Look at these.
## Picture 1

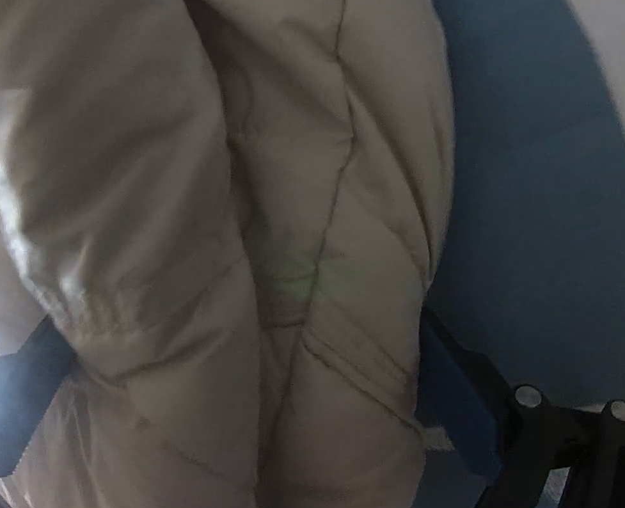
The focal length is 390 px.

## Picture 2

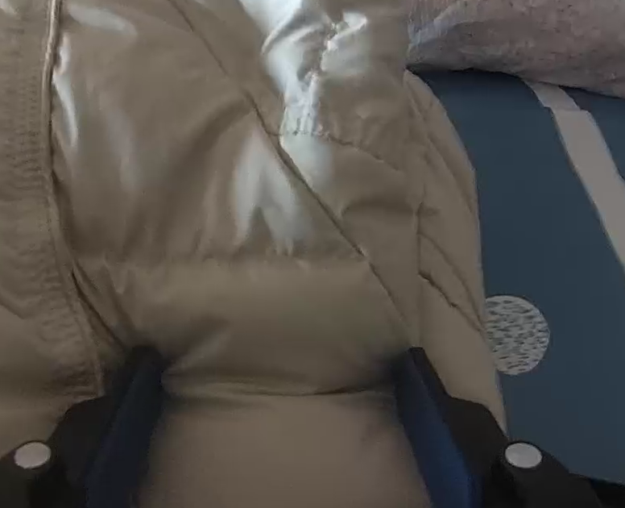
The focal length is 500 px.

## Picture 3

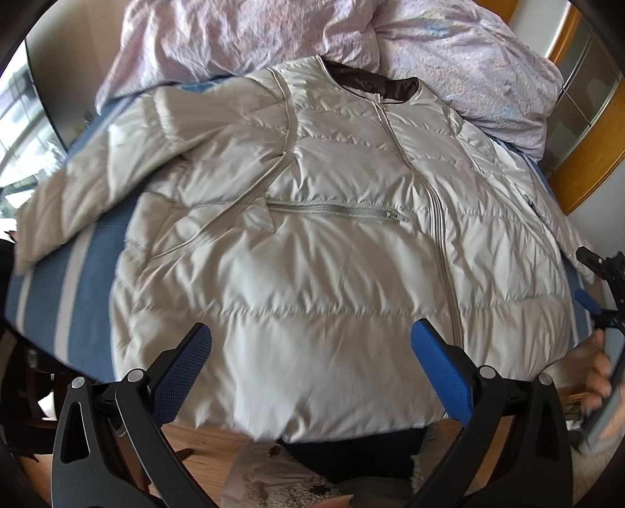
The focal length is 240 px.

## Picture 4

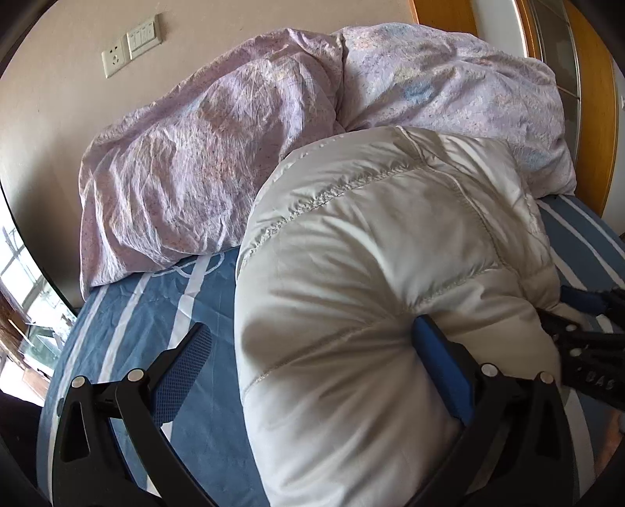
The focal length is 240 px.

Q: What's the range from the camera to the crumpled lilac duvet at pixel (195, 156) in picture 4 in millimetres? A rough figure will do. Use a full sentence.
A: The crumpled lilac duvet at pixel (195, 156) in picture 4 lies at roughly 289 millimeters from the camera.
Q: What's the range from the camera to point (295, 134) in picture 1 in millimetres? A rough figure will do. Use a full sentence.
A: Point (295, 134) in picture 1 sits 93 millimeters from the camera.
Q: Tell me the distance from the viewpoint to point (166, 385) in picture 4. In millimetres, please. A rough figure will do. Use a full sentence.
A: Point (166, 385) in picture 4 is at a depth of 64 millimeters.
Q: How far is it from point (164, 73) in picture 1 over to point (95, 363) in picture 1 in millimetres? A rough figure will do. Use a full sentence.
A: The estimated distance from point (95, 363) in picture 1 to point (164, 73) in picture 1 is 68 millimeters.
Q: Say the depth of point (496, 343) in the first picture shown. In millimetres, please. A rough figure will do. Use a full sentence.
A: The depth of point (496, 343) in the first picture shown is 102 millimeters.
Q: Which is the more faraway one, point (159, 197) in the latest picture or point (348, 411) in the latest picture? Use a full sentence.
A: Given point (159, 197) in the latest picture and point (348, 411) in the latest picture, the farther one from the lens is point (159, 197) in the latest picture.
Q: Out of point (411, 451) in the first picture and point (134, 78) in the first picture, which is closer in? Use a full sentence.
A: For point (411, 451) in the first picture versus point (134, 78) in the first picture, closer to the camera is point (134, 78) in the first picture.
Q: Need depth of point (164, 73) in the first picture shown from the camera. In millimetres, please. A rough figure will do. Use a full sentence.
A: Point (164, 73) in the first picture shown appears at a camera distance of 74 millimeters.
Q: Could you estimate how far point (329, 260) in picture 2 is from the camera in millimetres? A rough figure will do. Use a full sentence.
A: The estimated depth of point (329, 260) in picture 2 from the camera is 112 millimeters.
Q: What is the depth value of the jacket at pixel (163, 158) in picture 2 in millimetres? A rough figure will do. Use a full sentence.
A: By my estimate, the jacket at pixel (163, 158) in picture 2 is 112 millimeters from the camera.
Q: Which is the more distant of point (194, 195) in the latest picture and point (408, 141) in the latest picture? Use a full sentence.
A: Looking at point (194, 195) in the latest picture and point (408, 141) in the latest picture, the one further back is point (194, 195) in the latest picture.
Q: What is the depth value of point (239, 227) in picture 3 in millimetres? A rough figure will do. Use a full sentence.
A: The depth of point (239, 227) in picture 3 is 176 millimeters.
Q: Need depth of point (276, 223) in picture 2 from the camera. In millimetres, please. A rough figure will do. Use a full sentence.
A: By my estimate, point (276, 223) in picture 2 is 112 millimeters from the camera.
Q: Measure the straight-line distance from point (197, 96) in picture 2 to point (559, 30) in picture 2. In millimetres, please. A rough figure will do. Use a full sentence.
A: A string stretched from point (197, 96) in picture 2 to point (559, 30) in picture 2 would measure 249 millimeters.
